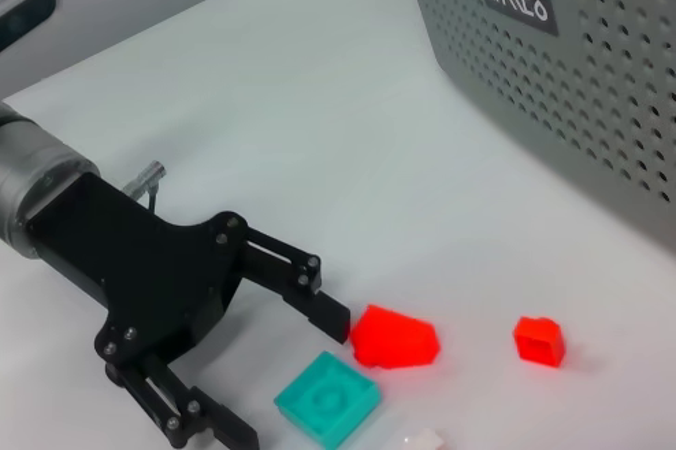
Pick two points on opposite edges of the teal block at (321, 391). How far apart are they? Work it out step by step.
True size ≈ 3.4 cm
Opposite edges: (300, 373), (358, 425)
Size in pixels = √((358 - 300)² + (425 - 373)²) = 78 px
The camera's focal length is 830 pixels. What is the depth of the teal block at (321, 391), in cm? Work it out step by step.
Depth = focal length · true size / size in pixels = 830 · 3.4 / 78 = 36.2 cm
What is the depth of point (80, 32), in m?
0.875
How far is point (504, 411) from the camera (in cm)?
32.6
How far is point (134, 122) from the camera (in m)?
0.649
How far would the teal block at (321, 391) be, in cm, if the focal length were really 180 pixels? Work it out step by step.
Depth = focal length · true size / size in pixels = 180 · 3.4 / 78 = 7.8 cm
